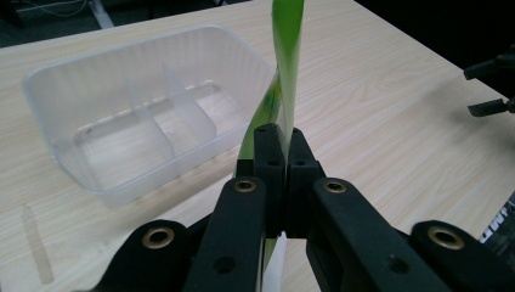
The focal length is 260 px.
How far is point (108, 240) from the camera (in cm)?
26.4
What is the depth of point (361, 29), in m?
0.603
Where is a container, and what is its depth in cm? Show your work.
Pixel: (67, 110)
Opposite edges: (131, 43), (187, 169)
Size in pixels = √((187 - 131)² + (169 - 43)²) = 138 px
Actual size ≈ 16.1 cm
Depth = focal length · actual size / size in pixels = 260 · 16.1 / 138 = 30.3 cm
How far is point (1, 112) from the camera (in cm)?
33.2
